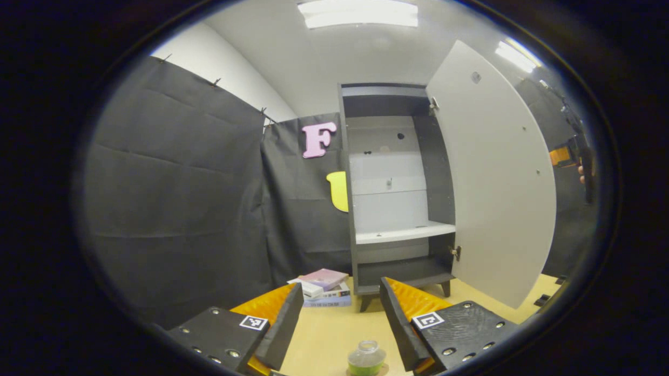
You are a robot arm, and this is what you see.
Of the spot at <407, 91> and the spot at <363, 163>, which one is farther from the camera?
The spot at <363, 163>.

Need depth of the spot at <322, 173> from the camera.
About 124.3 cm.

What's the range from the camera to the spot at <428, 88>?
About 52.3 cm.

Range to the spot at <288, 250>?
About 111.2 cm.

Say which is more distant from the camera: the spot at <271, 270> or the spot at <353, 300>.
The spot at <271, 270>.

